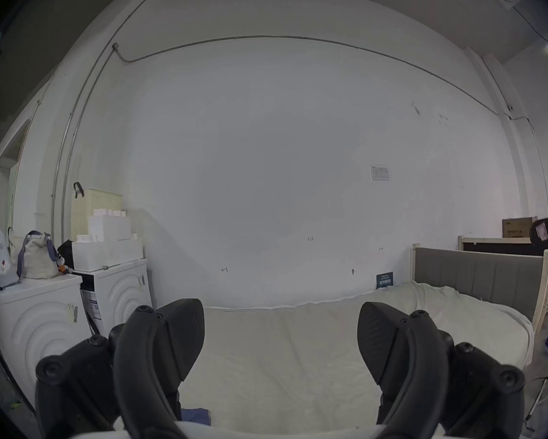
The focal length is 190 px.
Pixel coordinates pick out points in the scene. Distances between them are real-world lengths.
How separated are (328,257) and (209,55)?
2.296 metres

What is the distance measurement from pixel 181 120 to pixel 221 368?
1754 millimetres

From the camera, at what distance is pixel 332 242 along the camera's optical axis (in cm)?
140.0

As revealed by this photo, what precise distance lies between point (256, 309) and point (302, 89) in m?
1.835

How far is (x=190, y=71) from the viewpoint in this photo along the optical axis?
1451 millimetres

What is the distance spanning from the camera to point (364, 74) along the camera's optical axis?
5.045 ft

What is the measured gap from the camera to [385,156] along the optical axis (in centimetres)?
147.4

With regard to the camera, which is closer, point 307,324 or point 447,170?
point 307,324

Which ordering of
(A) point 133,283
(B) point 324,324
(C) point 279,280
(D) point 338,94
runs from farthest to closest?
(D) point 338,94, (C) point 279,280, (A) point 133,283, (B) point 324,324

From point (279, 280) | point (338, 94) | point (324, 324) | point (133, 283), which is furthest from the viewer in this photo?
point (338, 94)

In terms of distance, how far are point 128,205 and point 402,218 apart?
7.775ft

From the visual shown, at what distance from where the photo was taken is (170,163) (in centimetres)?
138.6

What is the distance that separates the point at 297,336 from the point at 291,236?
723 mm

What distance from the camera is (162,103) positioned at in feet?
4.645

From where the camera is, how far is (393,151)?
1.482 metres

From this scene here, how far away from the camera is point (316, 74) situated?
1503 millimetres

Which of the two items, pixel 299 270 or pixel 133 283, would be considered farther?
pixel 299 270

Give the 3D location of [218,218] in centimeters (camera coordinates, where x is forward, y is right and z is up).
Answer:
(137.5, -40.7, 1.0)

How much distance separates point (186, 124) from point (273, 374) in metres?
1.770

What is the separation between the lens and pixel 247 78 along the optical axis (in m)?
1.466

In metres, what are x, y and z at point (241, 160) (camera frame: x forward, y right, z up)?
(1.410, -0.252, 0.446)

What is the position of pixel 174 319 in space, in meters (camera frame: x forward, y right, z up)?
(0.074, -0.047, -0.046)

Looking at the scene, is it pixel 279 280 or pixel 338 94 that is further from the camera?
pixel 338 94
